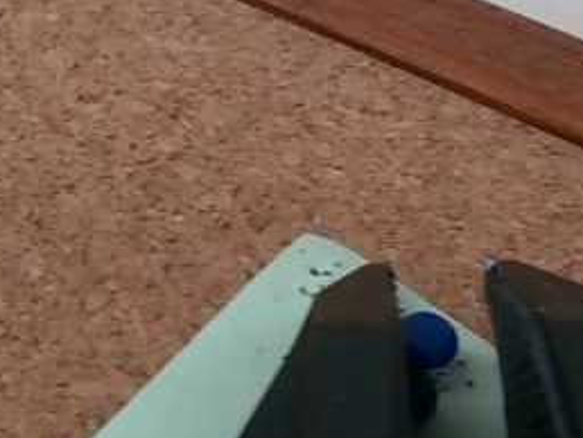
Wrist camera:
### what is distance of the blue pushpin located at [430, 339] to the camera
9.1cm.

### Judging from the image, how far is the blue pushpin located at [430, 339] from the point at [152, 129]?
5.3cm.

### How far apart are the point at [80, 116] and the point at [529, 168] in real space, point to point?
6.2cm.

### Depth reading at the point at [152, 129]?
12.4cm.

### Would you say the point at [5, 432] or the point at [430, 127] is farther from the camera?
The point at [430, 127].

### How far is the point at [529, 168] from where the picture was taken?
11.9cm.

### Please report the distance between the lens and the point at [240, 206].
11.6cm.

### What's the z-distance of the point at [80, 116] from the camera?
12.5cm.

